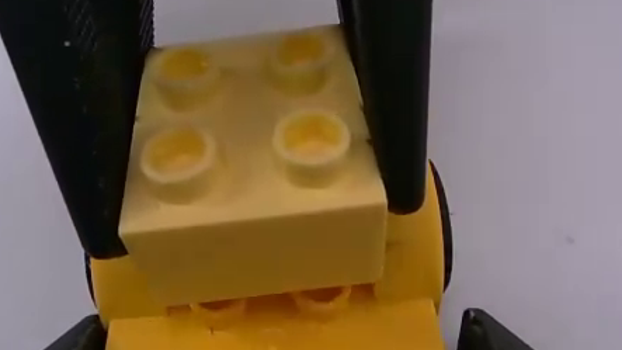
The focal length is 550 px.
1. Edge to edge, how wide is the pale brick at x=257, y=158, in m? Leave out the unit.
0.033
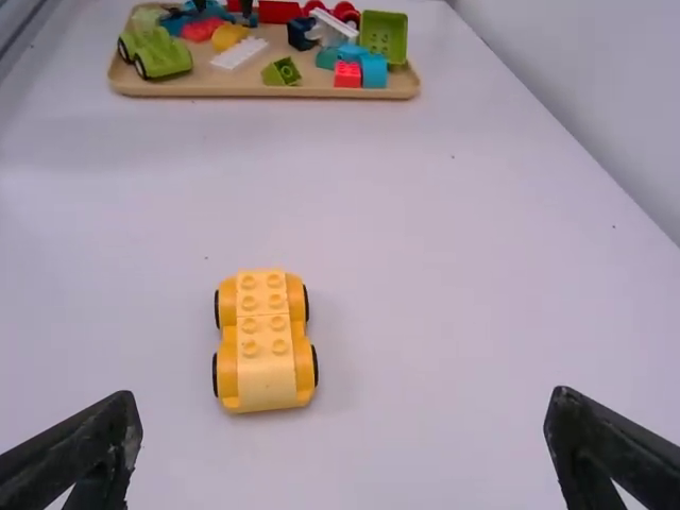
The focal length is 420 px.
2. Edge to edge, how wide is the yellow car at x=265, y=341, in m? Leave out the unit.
0.055
